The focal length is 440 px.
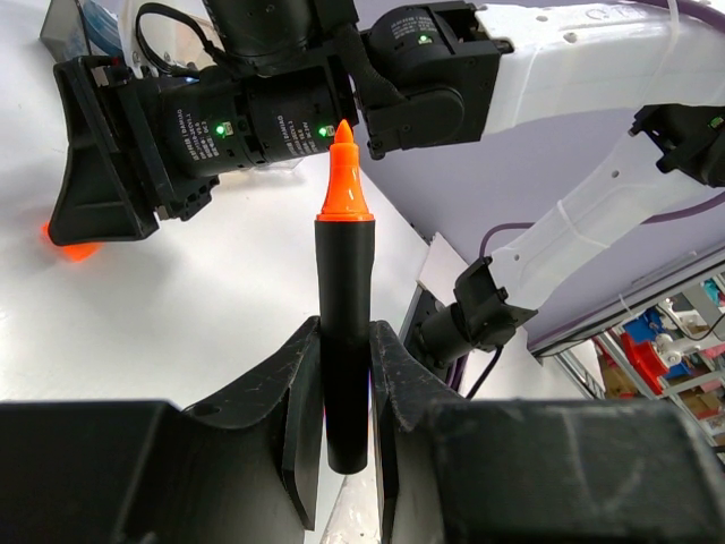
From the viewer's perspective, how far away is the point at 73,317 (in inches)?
11.21

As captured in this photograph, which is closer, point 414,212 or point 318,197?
point 318,197

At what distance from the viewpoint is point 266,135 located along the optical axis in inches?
9.92

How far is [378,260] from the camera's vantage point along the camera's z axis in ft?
2.01

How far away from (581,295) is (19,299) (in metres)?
0.80

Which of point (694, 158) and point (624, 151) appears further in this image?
point (624, 151)

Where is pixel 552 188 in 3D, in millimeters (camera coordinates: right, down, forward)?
(307, -148, 728)

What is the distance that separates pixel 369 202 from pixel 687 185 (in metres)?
0.43

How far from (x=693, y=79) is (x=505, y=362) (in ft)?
1.75

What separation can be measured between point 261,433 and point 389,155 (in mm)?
765

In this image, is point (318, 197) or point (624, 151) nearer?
point (624, 151)

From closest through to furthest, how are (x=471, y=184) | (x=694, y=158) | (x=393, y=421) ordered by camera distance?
(x=393, y=421), (x=694, y=158), (x=471, y=184)

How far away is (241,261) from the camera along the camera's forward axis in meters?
0.42

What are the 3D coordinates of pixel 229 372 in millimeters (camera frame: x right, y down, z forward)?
(-108, 74, 349)

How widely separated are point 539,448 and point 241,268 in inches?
16.06

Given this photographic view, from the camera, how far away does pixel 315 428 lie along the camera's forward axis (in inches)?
3.12

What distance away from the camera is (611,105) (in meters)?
0.29

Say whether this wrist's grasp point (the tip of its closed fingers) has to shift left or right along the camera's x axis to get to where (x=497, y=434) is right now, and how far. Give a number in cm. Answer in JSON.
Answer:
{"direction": "right", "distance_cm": 1.6}

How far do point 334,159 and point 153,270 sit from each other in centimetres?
28.0

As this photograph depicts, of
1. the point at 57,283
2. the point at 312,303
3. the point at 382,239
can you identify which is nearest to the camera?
the point at 57,283

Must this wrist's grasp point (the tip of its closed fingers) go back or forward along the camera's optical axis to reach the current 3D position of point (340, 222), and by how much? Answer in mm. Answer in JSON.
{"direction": "back", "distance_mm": 34}

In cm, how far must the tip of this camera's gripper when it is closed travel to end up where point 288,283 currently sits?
31.5

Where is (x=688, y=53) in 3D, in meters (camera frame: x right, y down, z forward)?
(0.194, -0.135, 0.264)

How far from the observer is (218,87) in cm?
24.9

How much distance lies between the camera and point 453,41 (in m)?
0.24

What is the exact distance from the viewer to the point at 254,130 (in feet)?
0.83

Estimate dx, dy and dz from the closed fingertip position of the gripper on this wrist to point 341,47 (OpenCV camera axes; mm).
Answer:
(-6, -132, 71)
